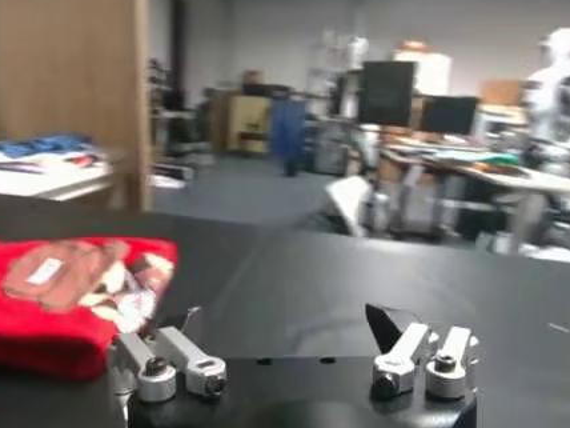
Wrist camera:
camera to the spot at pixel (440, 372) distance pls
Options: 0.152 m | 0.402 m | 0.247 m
0.152 m

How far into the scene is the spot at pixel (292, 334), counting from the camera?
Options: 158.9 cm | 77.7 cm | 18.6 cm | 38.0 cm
38.0 cm

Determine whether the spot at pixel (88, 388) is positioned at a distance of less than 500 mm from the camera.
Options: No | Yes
Yes

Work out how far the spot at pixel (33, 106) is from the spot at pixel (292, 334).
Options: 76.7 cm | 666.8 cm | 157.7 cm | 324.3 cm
157.7 cm

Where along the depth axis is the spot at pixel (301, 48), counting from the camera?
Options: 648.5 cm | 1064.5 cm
648.5 cm

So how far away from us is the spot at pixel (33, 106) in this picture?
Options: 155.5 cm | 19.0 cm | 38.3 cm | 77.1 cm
155.5 cm

